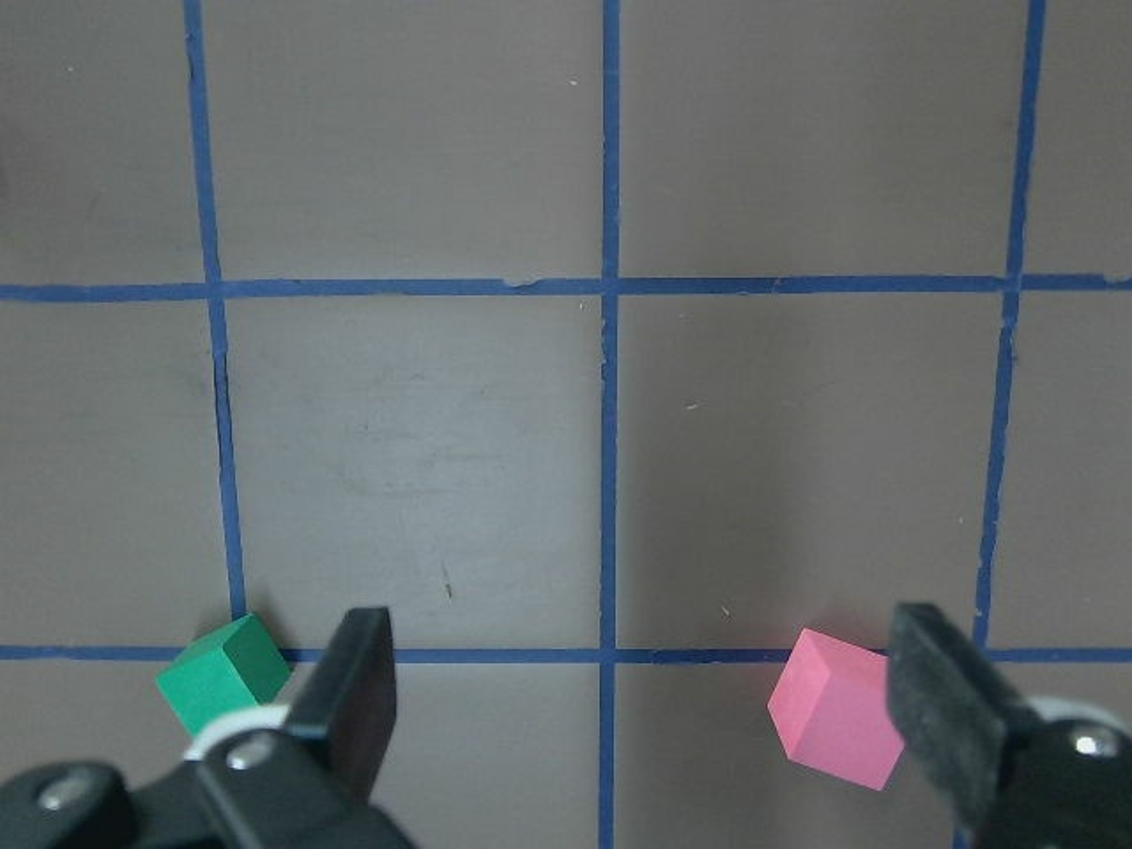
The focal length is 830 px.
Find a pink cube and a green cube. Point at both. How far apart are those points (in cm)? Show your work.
Pink cube: at (826, 699), depth ≈ 46.9 cm
Green cube: at (234, 667), depth ≈ 48.1 cm
Difference in the image plane ≈ 34.2 cm
Depth difference = 48.1 - 46.9 = 1.2 cm
Total distance = √(difference in the image plane² + depth difference²) = √(34.2² + 1.2²) = 34.2 cm
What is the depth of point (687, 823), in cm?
55.6
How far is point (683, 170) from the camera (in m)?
0.482
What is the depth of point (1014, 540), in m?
0.519
